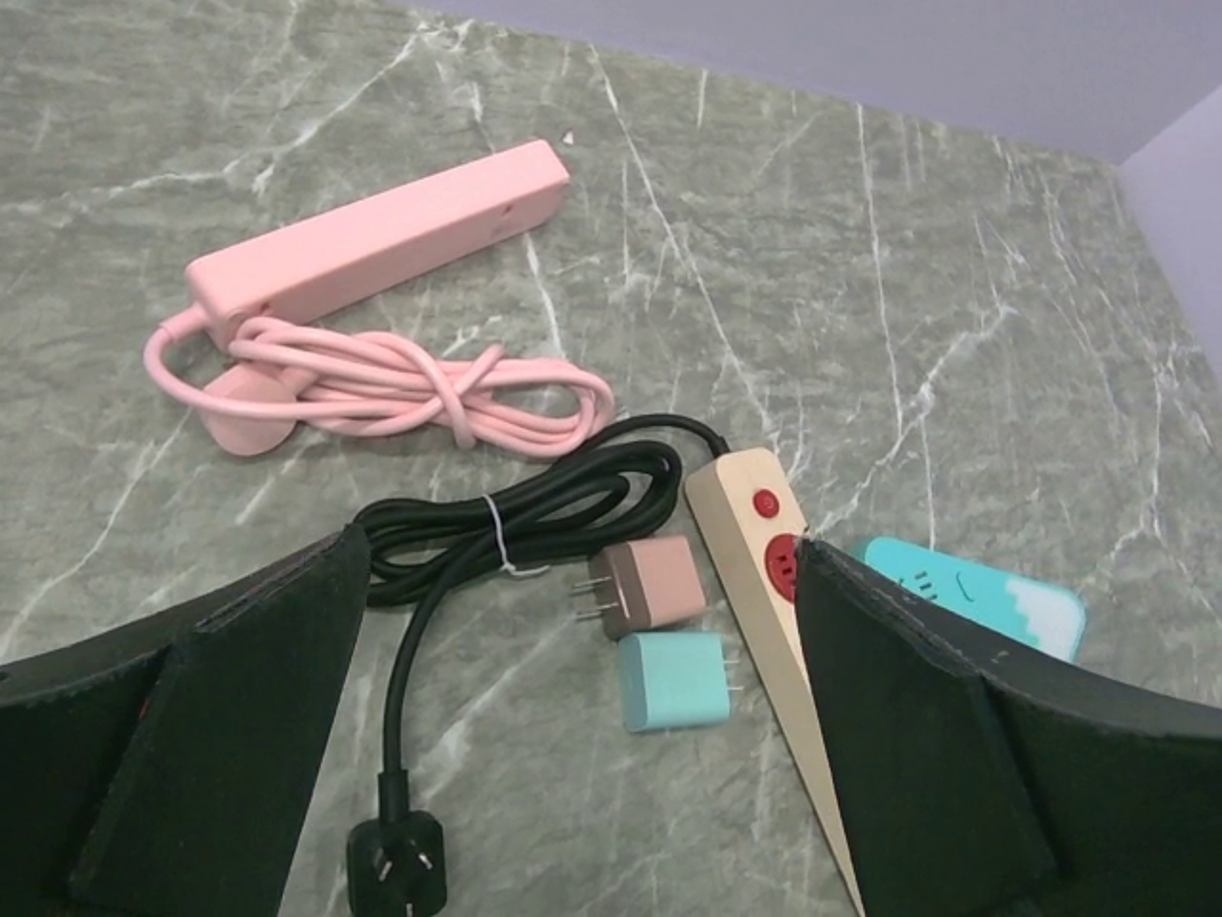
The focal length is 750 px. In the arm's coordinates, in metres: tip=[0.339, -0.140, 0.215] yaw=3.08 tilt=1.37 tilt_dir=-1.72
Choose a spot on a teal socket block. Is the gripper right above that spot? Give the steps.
Teal socket block: at (673, 673)
Spot straight below the gripper: (415, 703)
Error right in the image: about 0.106 m
Error up in the image: about 0.016 m
Image right, in the arm's axes = (cos(yaw), sin(yaw)) = (cos(3.08), sin(3.08)) = (-0.998, 0.062)
Image up, in the arm's axes = (-sin(yaw), cos(yaw)) = (-0.062, -0.998)
Move = error right * image right + error up * image up = 0.106 * (-0.998, 0.062) + 0.016 * (-0.062, -0.998) = (-0.107, -0.009) m
Target = tip + move = (0.339, -0.140) + (-0.107, -0.009) = (0.232, -0.149) m
Distance to move = sqrt((-0.107)^2 + (-0.009)^2) = 0.107 m
Lined up (within 0.02 m)? 0.107 >= 0.02, so no
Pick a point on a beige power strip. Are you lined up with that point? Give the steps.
Beige power strip: at (745, 505)
Spot straight below the gripper: (415, 703)
Error right in the image: about 0.145 m
Error up in the image: about 0.100 m
Image right, in the arm's axes = (cos(yaw), sin(yaw)) = (cos(3.08), sin(3.08)) = (-0.998, 0.062)
Image up, in the arm's axes = (-sin(yaw), cos(yaw)) = (-0.062, -0.998)
Move = error right * image right + error up * image up = 0.145 * (-0.998, 0.062) + 0.100 * (-0.062, -0.998) = (-0.151, -0.091) m
Target = tip + move = (0.339, -0.140) + (-0.151, -0.091) = (0.188, -0.231) m
Distance to move = sqrt((-0.151)^2 + (-0.091)^2) = 0.176 m
Lined up (within 0.02 m)? 0.176 >= 0.02, so no
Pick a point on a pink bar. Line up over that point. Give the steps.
Pink bar: at (316, 266)
Spot straight below the gripper: (415, 703)
Error right in the image: about -0.074 m
Error up in the image: about 0.173 m
Image right, in the arm's axes = (cos(yaw), sin(yaw)) = (cos(3.08), sin(3.08)) = (-0.998, 0.062)
Image up, in the arm's axes = (-sin(yaw), cos(yaw)) = (-0.062, -0.998)
Move = error right * image right + error up * image up = -0.074 * (-0.998, 0.062) + 0.173 * (-0.062, -0.998) = (0.063, -0.177) m
Target = tip + move = (0.339, -0.140) + (0.063, -0.177) = (0.402, -0.317) m
Distance to move = sqrt(0.063^2 + (-0.177)^2) = 0.188 m
Lined up already (within 0.02 m)? 0.188 >= 0.02, so no
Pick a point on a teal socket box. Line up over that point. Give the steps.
Teal socket box: at (1041, 616)
Spot straight below the gripper: (415, 703)
Error right in the image: about 0.323 m
Error up in the image: about 0.060 m
Image right, in the arm's axes = (cos(yaw), sin(yaw)) = (cos(3.08), sin(3.08)) = (-0.998, 0.062)
Image up, in the arm's axes = (-sin(yaw), cos(yaw)) = (-0.062, -0.998)
Move = error right * image right + error up * image up = 0.323 * (-0.998, 0.062) + 0.060 * (-0.062, -0.998) = (-0.326, -0.040) m
Target = tip + move = (0.339, -0.140) + (-0.326, -0.040) = (0.013, -0.180) m
Distance to move = sqrt((-0.326)^2 + (-0.040)^2) = 0.328 m
Lined up already (within 0.02 m)? 0.328 >= 0.02, so no
